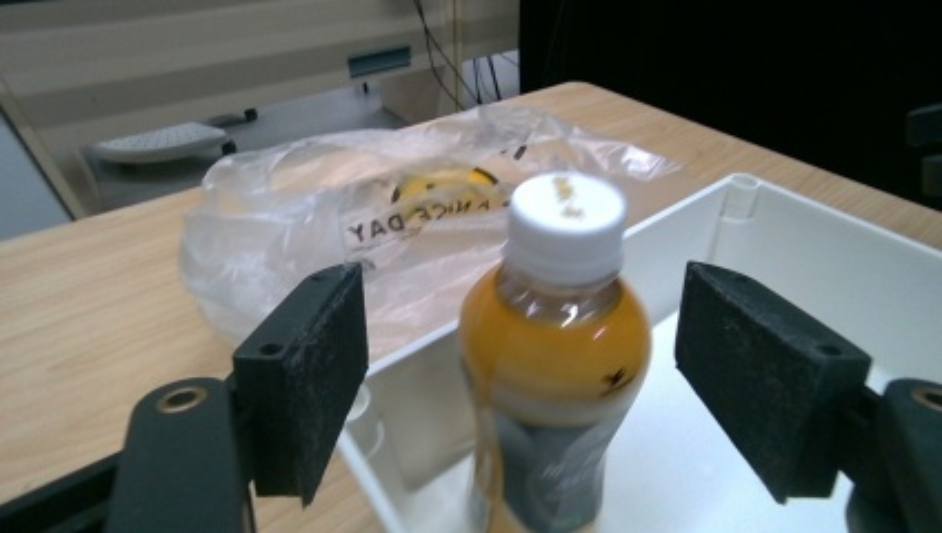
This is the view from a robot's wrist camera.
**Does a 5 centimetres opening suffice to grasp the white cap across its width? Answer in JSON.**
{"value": true}

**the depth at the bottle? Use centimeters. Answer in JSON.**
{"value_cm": 13}

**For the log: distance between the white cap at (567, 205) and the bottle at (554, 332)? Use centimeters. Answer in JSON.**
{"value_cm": 3}

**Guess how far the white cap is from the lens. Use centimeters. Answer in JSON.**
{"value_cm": 12}

